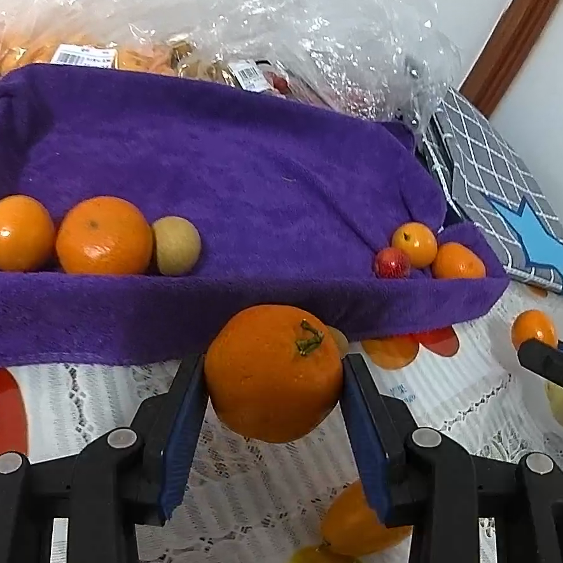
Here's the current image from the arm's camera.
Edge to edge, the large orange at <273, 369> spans 3.8 cm.
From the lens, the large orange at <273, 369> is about 10.0 cm away.
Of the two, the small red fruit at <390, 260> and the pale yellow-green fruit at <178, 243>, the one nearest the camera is the pale yellow-green fruit.
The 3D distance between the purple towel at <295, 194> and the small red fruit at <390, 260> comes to 8.4 cm.
